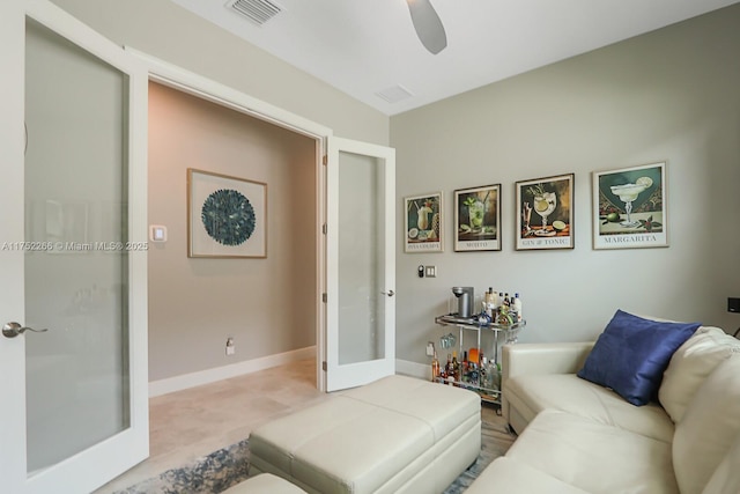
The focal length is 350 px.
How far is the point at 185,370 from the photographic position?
126 inches

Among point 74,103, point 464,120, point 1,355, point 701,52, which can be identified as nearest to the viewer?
point 1,355

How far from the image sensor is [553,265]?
2.87 meters

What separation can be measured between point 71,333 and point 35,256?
42cm

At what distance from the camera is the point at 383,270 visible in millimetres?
3551

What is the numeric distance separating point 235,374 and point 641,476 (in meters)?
3.29

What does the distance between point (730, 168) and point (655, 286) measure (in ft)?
2.80

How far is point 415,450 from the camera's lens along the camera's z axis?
151 cm

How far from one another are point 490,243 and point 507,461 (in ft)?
7.07

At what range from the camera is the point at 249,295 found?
3715 mm

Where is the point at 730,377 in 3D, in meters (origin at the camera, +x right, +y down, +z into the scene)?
(1.20, 0.44, 1.17)

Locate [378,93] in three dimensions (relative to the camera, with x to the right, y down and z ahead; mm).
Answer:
(84, -1489, 3389)

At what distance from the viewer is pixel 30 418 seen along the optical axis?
1.56 metres

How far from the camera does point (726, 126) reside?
222cm

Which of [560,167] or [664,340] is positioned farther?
[560,167]

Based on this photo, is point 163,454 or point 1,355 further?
point 163,454

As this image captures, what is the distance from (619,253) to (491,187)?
3.65 ft

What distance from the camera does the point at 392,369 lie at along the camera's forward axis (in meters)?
3.47

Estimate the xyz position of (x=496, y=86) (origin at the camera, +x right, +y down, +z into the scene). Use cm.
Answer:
(115, -146, 317)

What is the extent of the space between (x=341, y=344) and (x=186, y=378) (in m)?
1.43

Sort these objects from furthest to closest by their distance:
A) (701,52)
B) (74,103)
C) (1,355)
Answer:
(701,52), (74,103), (1,355)

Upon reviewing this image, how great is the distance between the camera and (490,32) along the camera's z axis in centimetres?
248

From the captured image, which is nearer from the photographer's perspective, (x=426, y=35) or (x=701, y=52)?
(x=426, y=35)
